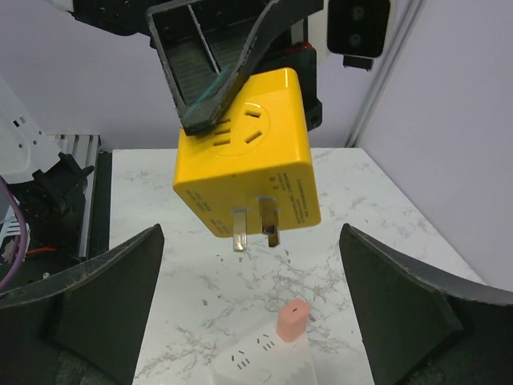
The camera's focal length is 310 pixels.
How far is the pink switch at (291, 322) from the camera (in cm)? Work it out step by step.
True span: about 5.8 cm
Edge pixels: (287, 341), (297, 297)
Span in pixels = sqrt((297 - 287)^2 + (341 - 297)^2) = 45 px
Distance = focal length * true span / span in pixels = 310 * 5.8 / 45 = 40.0 cm
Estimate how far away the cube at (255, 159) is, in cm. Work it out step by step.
True span: about 5.7 cm
Edge pixels: (174, 173), (310, 150)
Span in pixels = sqrt((310 - 174)^2 + (173 - 150)^2) = 138 px
Distance = focal length * true span / span in pixels = 310 * 5.7 / 138 = 12.8 cm
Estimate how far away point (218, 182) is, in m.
0.130
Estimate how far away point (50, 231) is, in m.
0.459
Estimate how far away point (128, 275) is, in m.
0.111
